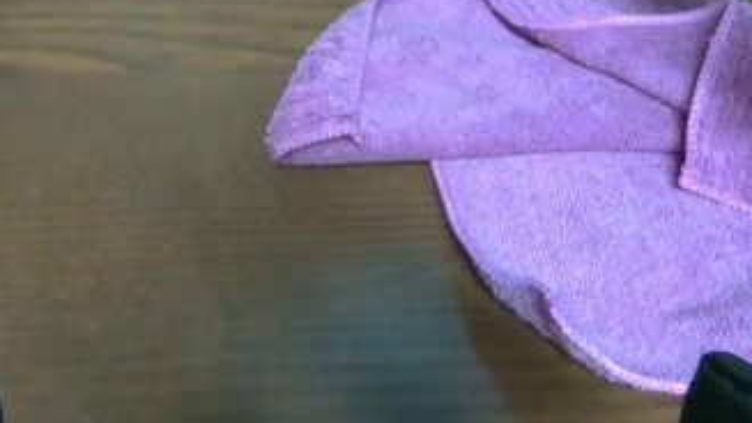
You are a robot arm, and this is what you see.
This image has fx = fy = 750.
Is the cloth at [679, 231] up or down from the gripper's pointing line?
down
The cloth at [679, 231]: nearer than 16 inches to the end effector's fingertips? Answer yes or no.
yes
